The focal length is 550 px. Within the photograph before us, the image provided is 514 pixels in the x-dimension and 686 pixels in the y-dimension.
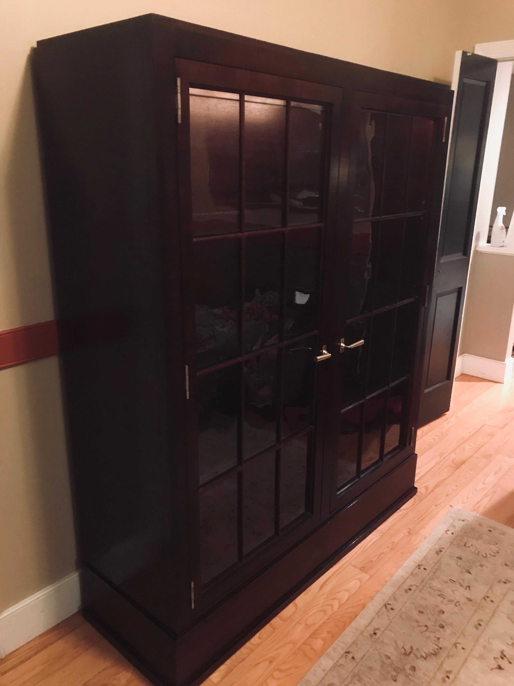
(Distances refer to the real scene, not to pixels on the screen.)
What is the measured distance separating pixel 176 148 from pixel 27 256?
0.60 m

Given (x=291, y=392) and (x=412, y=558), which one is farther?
(x=412, y=558)

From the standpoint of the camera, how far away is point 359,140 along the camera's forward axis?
5.76ft

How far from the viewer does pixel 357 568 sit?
6.91 ft

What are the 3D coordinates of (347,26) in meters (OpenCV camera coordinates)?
(0.39, -1.36, 2.38)

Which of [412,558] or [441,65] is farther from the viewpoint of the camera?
[441,65]

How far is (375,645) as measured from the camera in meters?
1.77

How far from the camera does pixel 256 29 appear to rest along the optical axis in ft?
6.53

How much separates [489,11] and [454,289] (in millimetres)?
1519

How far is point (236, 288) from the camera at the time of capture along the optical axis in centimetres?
145

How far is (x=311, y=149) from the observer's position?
159cm

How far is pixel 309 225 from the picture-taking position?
164 cm

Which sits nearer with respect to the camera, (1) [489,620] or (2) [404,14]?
(1) [489,620]

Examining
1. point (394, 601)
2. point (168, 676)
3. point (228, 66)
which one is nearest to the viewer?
point (228, 66)

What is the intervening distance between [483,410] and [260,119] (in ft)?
8.91

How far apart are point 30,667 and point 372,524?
1357 mm

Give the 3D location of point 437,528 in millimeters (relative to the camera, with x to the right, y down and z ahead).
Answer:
(768, 788, 2348)

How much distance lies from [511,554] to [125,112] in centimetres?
213

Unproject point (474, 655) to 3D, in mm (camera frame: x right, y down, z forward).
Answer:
(686, 985, 1740)

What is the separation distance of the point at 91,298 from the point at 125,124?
47 centimetres

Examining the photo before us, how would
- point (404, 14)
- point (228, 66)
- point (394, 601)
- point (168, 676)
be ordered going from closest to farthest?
point (228, 66) < point (168, 676) < point (394, 601) < point (404, 14)

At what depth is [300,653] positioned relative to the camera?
5.70ft

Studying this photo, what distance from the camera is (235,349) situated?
1.50 metres
